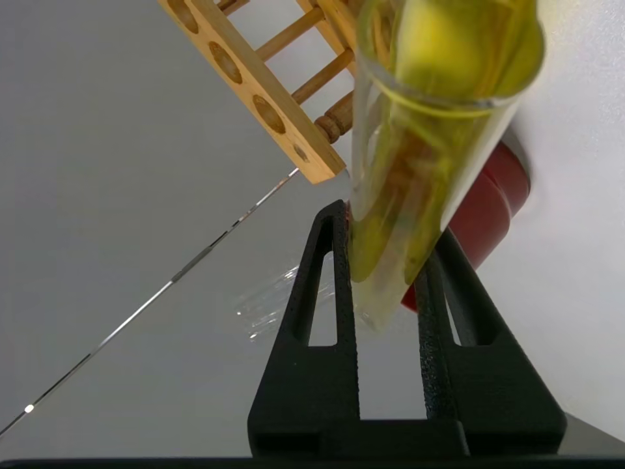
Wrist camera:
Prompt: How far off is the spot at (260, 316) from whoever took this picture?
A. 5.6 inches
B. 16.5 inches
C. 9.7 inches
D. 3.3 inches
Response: B.

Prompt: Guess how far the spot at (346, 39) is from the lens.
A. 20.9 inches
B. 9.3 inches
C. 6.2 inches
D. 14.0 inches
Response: B.

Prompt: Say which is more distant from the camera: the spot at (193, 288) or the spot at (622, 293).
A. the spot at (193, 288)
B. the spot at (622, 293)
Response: A.

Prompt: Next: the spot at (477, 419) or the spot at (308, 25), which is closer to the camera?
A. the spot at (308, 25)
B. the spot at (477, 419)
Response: B.

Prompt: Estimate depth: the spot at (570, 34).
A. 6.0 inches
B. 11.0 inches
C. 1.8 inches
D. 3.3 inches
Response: A.

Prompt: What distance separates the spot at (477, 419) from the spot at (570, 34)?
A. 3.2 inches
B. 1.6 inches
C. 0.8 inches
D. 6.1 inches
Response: D.

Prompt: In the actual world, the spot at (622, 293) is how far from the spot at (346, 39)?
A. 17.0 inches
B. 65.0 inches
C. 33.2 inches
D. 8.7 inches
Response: D.

